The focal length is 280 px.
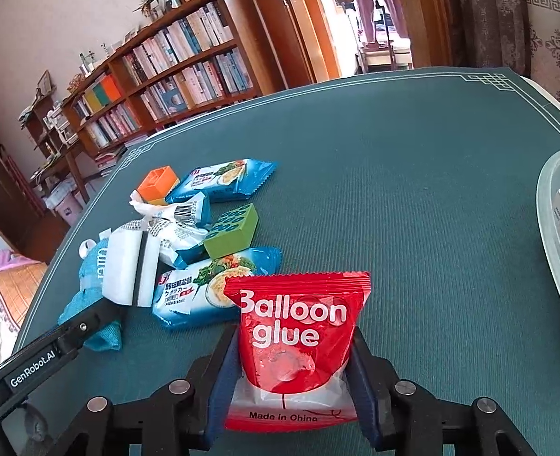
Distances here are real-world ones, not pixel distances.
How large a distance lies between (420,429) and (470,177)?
0.20m

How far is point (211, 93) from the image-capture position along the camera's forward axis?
4.184ft

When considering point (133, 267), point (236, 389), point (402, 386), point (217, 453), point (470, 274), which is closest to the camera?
point (402, 386)

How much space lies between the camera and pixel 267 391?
0.09 m

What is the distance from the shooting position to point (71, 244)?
379 millimetres

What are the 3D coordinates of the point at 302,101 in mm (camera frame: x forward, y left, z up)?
(389, -32, 187)

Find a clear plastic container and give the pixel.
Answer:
[547,211]

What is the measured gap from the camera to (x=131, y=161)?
1.664ft

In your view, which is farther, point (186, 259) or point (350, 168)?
point (350, 168)

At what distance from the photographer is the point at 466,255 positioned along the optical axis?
0.15 meters

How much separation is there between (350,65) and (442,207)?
290.9 centimetres

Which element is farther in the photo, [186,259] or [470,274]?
[186,259]

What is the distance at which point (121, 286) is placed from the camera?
16.6 cm

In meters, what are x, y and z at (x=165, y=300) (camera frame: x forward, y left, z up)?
(0.183, 0.080, -0.049)

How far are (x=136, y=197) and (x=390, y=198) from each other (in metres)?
0.25

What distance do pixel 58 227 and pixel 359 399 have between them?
11.554 ft

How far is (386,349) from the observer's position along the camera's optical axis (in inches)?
5.15

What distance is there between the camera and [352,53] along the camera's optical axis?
251.3 centimetres
